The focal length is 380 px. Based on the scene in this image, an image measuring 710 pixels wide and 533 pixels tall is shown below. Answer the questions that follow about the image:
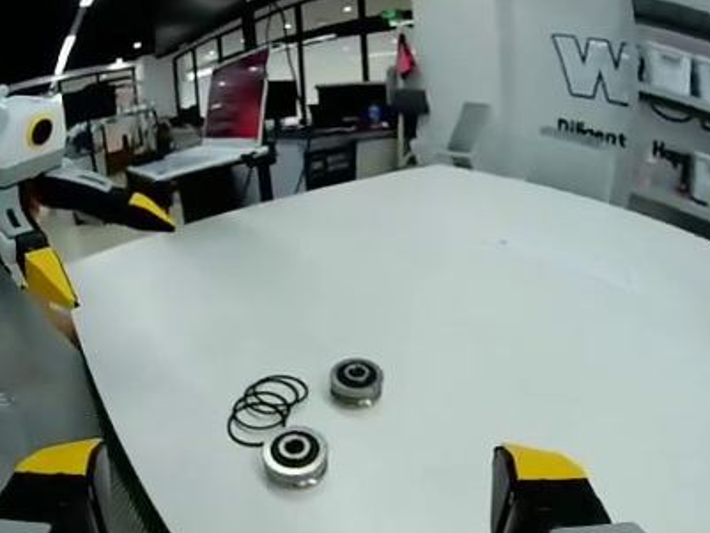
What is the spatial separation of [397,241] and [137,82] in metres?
5.287

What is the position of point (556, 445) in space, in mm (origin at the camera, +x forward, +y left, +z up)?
(231, -158, -133)

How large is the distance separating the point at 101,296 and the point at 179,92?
5260 millimetres

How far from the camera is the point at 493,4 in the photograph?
6.118 ft

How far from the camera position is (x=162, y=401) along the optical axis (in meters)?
0.262

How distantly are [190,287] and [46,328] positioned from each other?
0.634ft

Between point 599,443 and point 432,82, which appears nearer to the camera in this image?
point 599,443

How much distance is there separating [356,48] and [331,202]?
11.730 feet

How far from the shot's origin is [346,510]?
0.192 meters

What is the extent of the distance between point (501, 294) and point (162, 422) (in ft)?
1.286

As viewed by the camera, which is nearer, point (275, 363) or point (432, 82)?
point (275, 363)

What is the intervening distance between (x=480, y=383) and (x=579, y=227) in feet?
1.883

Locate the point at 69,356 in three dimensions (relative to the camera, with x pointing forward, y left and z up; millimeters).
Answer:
(283, 278, -93)

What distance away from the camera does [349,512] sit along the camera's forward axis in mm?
191

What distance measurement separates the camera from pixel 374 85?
297.0cm

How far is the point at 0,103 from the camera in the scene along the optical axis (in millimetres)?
163

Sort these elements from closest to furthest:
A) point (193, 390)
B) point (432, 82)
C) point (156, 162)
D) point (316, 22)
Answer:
point (193, 390), point (156, 162), point (432, 82), point (316, 22)

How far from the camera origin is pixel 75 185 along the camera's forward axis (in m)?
0.240

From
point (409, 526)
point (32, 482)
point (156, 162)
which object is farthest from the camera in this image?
point (156, 162)

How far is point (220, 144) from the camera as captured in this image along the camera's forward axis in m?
0.896

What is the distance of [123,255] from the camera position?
20.95 inches

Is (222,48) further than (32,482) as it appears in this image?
Yes

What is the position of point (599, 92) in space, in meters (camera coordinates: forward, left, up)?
(1.835, -1.614, 1.076)
